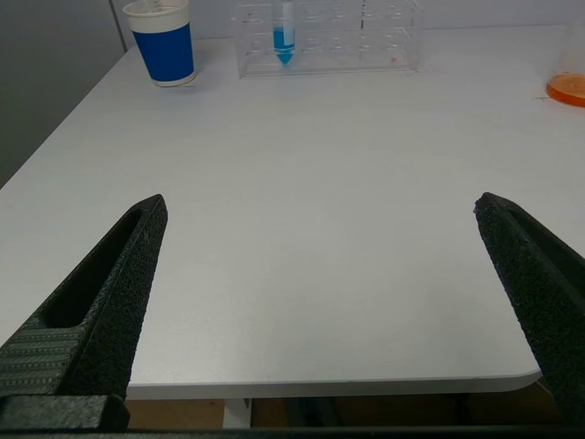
- the spot at column 538, row 115 camera range: 40.7 centimeters
- the spot at column 434, row 101 / the spot at column 420, row 358 distance: 31.9 centimeters
- distance camera to the spot at column 173, row 136: 42.0 centimeters
- Euclidean the spot at column 136, row 244–the spot at column 538, row 115: 44.3 centimeters
- measured depth of the spot at column 465, row 267: 26.7 centimeters
